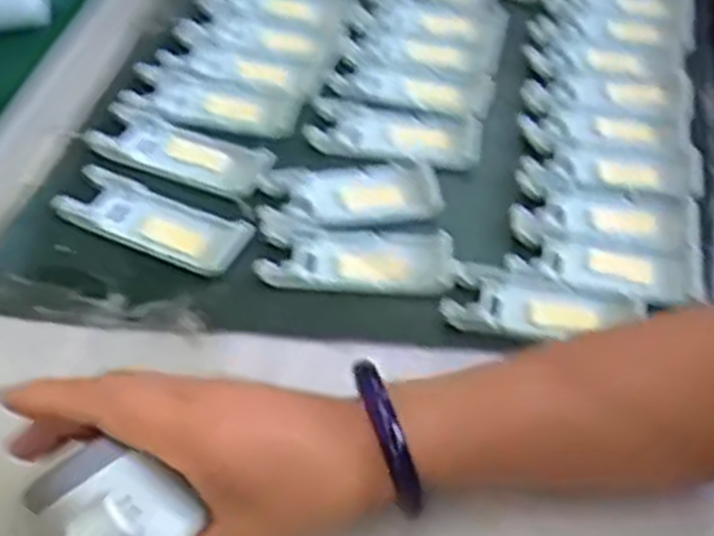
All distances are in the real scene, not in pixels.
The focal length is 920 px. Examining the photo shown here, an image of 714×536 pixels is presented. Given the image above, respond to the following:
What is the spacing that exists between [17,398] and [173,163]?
243 mm

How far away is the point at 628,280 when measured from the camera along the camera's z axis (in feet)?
1.670

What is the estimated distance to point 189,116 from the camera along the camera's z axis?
59.8cm

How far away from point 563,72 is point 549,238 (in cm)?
16.5

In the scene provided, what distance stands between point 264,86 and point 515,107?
0.551 ft

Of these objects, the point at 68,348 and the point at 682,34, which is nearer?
the point at 68,348

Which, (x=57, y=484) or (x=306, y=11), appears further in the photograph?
(x=306, y=11)

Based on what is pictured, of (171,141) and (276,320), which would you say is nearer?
(276,320)

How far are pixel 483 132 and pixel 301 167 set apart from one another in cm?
12.4

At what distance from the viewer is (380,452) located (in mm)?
363

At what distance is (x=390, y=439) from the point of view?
0.366m

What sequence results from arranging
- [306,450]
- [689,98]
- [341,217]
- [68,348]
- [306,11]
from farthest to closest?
[306,11] > [689,98] > [341,217] > [68,348] > [306,450]

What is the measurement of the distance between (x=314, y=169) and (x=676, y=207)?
0.219 metres

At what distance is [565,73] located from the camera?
0.637 m

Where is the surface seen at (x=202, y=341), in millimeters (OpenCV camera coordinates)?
(-79, 38, 472)

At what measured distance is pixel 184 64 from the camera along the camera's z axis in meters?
0.625

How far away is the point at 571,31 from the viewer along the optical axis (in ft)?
2.191

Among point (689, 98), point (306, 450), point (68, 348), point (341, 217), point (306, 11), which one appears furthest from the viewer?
point (306, 11)

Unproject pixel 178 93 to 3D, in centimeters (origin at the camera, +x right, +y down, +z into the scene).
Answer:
(-11.8, -11.6, 61.5)

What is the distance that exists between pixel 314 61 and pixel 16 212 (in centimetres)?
22.3

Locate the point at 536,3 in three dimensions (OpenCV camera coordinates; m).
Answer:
(0.135, -0.199, 0.691)

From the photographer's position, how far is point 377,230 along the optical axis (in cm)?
53.5

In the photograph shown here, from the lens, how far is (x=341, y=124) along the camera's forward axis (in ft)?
1.957
